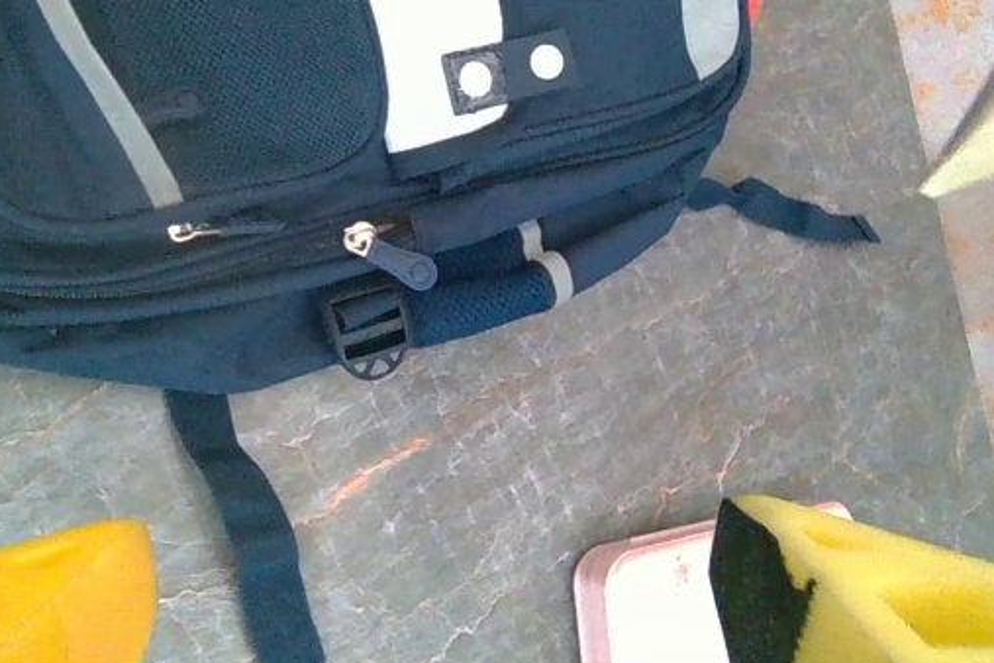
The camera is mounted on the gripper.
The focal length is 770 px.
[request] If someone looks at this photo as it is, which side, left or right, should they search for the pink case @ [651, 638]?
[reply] right
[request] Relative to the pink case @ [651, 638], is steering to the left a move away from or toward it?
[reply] away from
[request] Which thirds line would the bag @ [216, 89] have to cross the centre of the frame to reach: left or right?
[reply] right
